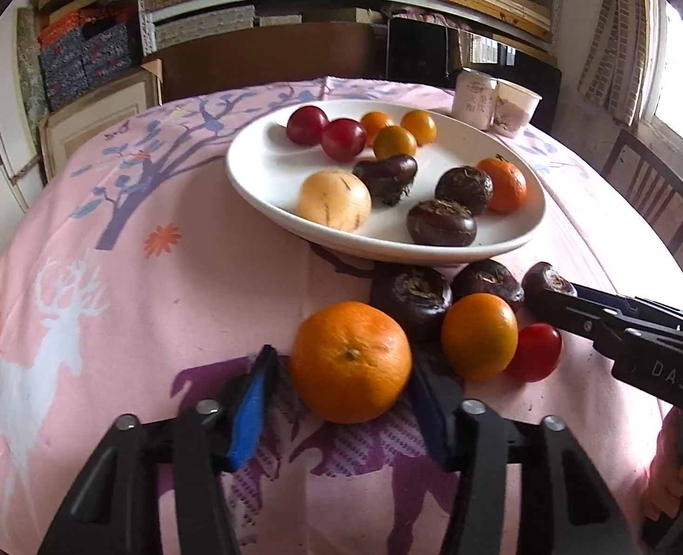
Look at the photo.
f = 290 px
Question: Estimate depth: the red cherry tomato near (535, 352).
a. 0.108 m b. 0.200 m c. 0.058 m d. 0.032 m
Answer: a

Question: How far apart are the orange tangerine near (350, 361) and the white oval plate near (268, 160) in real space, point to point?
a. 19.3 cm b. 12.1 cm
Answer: a

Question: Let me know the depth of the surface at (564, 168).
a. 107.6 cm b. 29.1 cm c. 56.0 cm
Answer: b

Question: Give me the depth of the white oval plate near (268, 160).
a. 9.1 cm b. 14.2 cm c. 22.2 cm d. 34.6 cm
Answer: c

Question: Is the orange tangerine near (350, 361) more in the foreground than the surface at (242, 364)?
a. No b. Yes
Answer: b

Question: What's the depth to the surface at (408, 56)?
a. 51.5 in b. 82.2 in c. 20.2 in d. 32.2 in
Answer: d

